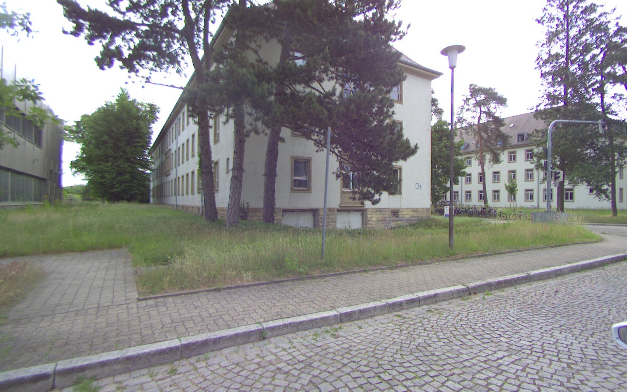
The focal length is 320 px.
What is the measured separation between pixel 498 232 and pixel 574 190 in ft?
174

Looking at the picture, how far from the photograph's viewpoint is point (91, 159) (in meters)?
44.7

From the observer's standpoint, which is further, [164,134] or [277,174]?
[164,134]

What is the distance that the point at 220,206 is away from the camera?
21.8 metres

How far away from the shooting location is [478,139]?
175ft

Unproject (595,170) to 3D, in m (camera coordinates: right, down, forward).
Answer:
(23.55, -2.31, 27.12)

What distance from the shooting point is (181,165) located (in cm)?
3633

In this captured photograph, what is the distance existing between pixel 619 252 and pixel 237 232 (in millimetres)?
11953

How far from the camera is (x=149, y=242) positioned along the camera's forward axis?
839cm

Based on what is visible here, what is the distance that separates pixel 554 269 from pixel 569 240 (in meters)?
5.23

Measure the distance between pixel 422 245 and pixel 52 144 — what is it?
38573 millimetres

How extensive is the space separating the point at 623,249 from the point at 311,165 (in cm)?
1553

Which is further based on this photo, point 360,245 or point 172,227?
point 172,227

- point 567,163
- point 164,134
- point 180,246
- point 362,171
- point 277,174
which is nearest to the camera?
point 180,246

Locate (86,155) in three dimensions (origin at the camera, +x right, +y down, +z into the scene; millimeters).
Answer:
(-31959, -5780, 44766)

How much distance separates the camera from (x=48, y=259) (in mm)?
7528

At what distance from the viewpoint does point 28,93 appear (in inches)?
222

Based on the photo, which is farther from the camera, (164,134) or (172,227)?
(164,134)

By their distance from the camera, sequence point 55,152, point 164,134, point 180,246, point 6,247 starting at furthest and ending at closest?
point 164,134 > point 55,152 > point 6,247 > point 180,246

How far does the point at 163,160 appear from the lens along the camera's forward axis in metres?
49.1

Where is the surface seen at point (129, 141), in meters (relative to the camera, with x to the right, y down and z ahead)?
(-26.01, -7.56, 44.86)

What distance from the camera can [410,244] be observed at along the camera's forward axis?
7694 millimetres

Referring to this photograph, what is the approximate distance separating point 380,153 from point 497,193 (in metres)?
58.3
